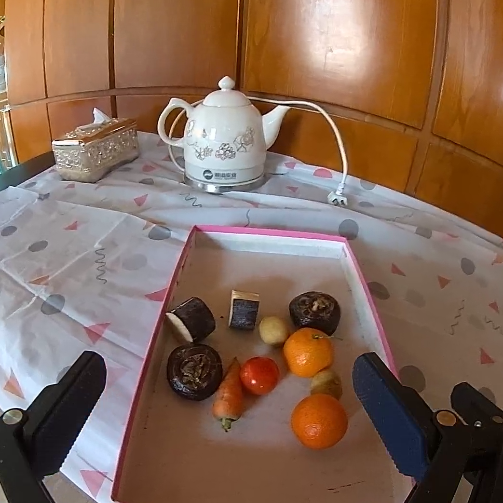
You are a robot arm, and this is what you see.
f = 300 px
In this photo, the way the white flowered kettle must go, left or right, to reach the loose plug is right.
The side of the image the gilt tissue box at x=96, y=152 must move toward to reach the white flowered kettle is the right.
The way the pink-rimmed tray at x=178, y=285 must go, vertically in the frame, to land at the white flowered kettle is up.
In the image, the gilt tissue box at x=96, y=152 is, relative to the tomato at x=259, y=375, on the left.
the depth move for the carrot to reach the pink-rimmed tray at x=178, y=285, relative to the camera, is farther
